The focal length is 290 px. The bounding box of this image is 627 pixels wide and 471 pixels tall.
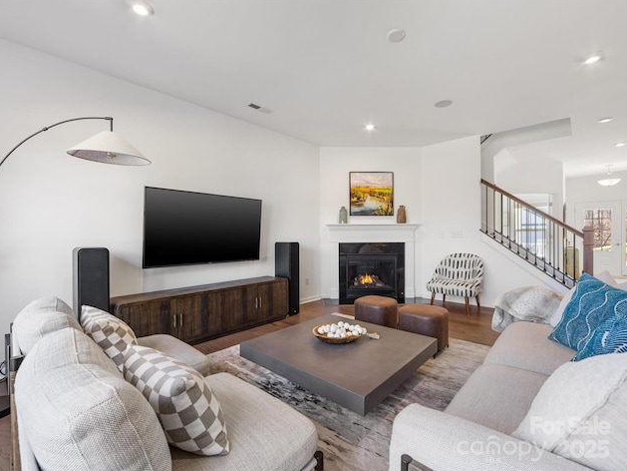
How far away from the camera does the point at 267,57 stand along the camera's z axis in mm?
2668

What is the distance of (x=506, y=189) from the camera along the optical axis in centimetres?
703

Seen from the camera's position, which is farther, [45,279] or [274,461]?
[45,279]

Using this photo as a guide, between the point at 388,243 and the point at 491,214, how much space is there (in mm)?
1984

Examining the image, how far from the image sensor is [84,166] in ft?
9.45

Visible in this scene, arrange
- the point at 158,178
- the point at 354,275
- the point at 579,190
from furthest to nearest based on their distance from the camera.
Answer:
the point at 579,190 > the point at 354,275 > the point at 158,178

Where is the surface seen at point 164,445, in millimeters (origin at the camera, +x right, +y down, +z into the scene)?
(-404, 571, 801)

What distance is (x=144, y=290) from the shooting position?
3.25 m

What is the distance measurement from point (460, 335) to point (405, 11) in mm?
3199

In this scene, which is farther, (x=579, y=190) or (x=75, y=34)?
(x=579, y=190)

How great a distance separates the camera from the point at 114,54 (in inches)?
104

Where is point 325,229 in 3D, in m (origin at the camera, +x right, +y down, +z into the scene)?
(0.22, -0.12, 5.36)

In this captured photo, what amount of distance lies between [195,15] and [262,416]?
8.64ft

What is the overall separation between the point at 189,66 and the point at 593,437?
11.6ft

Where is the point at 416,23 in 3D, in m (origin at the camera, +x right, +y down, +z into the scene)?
(0.78, -1.61, 2.23)

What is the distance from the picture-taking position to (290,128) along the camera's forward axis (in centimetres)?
448

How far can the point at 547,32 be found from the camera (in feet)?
7.60

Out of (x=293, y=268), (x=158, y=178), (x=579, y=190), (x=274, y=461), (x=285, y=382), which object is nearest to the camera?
(x=274, y=461)

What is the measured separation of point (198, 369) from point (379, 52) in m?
2.85

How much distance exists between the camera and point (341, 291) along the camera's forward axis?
5.19 m

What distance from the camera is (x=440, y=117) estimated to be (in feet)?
13.2

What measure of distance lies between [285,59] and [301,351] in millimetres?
2524
